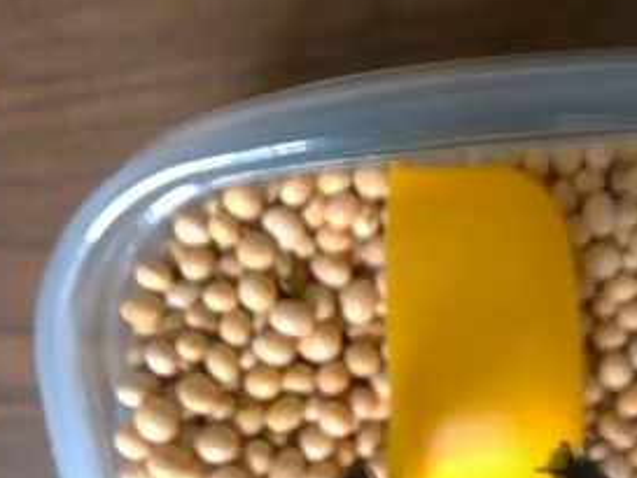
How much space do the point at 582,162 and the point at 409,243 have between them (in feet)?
0.12

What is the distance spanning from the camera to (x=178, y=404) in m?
0.14

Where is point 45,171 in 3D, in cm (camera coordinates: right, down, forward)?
(-6.8, -1.7, 20.8)

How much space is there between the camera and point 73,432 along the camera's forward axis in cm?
13.6

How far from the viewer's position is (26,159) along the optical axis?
20.9 cm

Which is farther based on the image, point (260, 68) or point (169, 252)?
point (260, 68)

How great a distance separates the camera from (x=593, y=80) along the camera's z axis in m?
0.11

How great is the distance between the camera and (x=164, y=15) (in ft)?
0.63

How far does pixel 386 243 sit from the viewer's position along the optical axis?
4.92 inches

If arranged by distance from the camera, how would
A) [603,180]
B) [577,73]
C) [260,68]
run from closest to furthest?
[577,73], [603,180], [260,68]

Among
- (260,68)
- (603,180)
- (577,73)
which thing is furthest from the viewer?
(260,68)

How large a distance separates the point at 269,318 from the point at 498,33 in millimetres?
88

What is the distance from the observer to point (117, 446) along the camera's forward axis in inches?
5.41

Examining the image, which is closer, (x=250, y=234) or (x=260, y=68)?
(x=250, y=234)

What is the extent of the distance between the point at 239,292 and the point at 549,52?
0.09 meters

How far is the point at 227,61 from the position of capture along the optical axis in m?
0.19

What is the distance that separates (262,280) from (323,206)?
0.02 metres

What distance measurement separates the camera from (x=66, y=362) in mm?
133

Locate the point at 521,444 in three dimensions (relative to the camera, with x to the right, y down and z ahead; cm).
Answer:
(3.2, 3.2, 11.4)

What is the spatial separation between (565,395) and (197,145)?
70 mm

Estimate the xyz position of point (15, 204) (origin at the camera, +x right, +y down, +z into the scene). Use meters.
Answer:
(-0.077, -0.009, 0.212)

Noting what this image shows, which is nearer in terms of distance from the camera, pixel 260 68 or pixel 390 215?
pixel 390 215

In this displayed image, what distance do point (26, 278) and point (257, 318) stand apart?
0.10 meters
